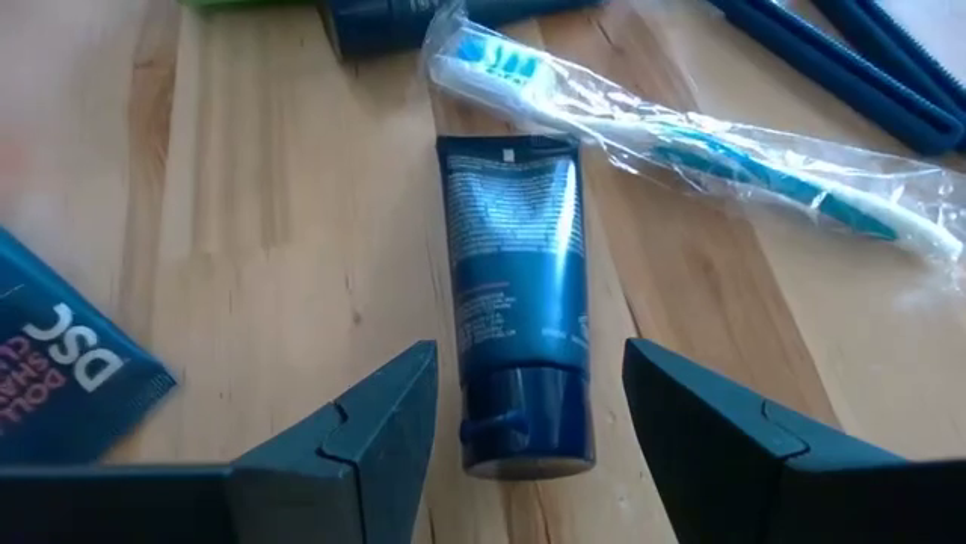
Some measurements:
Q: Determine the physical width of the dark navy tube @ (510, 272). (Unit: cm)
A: 3.2 cm
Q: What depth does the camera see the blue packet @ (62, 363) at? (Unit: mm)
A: 121 mm
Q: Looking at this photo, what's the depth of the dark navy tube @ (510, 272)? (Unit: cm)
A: 11.7 cm
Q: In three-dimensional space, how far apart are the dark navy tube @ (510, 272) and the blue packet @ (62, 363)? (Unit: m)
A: 0.115 m
